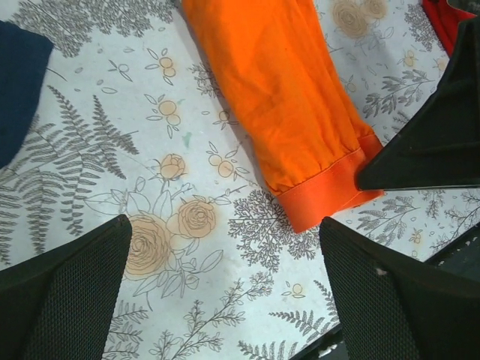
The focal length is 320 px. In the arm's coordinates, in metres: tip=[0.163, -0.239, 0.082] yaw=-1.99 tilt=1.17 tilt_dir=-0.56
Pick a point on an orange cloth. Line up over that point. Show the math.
Orange cloth: at (261, 40)
Going straight down, the gripper lands at: (191, 239)
Gap right in the image ≈ 0.039 m
Gap up in the image ≈ 0.142 m
Image right, in the arm's axes = (cos(yaw), sin(yaw)) = (cos(-1.99), sin(-1.99)) = (-0.407, -0.913)
Image up, in the arm's axes = (-sin(yaw), cos(yaw)) = (0.913, -0.407)
Move = gap right · image right + gap up · image up = 0.039 · (-0.407, -0.913) + 0.142 · (0.913, -0.407) = (0.114, -0.093) m
Target = tip + move = (0.163, -0.239) + (0.114, -0.093) = (0.277, -0.332) m
Distance to move = √(0.114² + (-0.093)²) = 0.147 m
Lined up already (within 0.02 m)? 0.147 ≥ 0.02, so no
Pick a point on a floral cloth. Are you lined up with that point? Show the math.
Floral cloth: at (137, 148)
Going straight down, the gripper lands at: (191, 239)
Gap right in the image ≈ -0.040 m
Gap up in the image ≈ 0.060 m
Image right, in the arm's axes = (cos(yaw), sin(yaw)) = (cos(-1.99), sin(-1.99)) = (-0.407, -0.913)
Image up, in the arm's axes = (-sin(yaw), cos(yaw)) = (0.913, -0.407)
Move = gap right · image right + gap up · image up = -0.040 · (-0.407, -0.913) + 0.060 · (0.913, -0.407) = (0.071, 0.012) m
Target = tip + move = (0.163, -0.239) + (0.071, 0.012) = (0.234, -0.227) m
Distance to move = √(0.071² + 0.012²) = 0.072 m
Lined up (within 0.02 m)? 0.072 ≥ 0.02, so no
